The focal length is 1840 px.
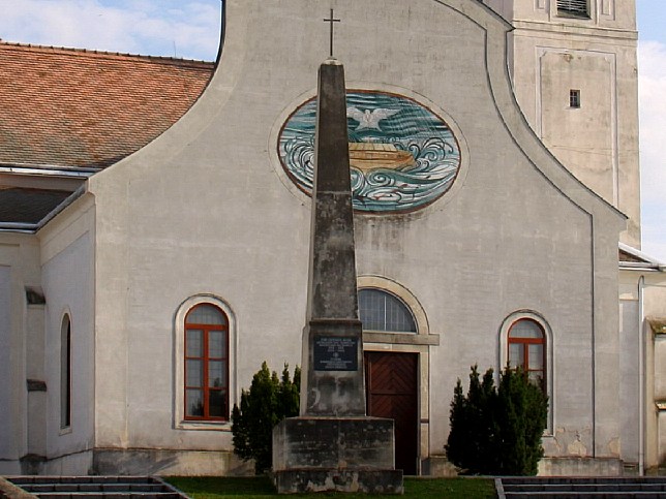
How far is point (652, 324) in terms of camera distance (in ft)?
144

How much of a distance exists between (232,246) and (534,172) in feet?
22.9

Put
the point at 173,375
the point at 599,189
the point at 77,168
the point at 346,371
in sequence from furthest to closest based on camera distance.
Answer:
the point at 599,189 > the point at 77,168 > the point at 173,375 > the point at 346,371

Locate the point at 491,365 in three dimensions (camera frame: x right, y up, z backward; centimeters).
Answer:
(337, -246, -3906)

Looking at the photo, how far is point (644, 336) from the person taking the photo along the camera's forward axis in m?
43.8

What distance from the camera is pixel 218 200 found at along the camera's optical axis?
3775cm

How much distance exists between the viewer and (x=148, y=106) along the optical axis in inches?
1854

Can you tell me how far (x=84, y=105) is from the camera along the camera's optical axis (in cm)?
4656

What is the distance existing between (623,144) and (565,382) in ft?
54.8

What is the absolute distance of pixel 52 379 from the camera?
40156mm

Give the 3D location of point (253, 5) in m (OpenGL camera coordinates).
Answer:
(-1.67, 5.15, -38.75)

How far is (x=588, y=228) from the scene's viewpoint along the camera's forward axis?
40.2m

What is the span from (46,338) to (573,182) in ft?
39.8

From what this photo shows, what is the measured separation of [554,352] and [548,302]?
110cm

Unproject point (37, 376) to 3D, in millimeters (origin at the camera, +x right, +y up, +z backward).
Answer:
(-6537, -2816, -40688)

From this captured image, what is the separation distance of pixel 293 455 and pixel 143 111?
1819cm

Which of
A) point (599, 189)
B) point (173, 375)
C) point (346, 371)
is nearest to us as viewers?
point (346, 371)

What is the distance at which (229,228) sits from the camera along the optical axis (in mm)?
37750

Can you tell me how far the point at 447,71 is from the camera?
39875 millimetres

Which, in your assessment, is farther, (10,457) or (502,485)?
(10,457)

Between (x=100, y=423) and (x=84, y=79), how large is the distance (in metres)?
14.3

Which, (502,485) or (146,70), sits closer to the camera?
(502,485)

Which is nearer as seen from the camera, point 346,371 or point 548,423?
point 346,371
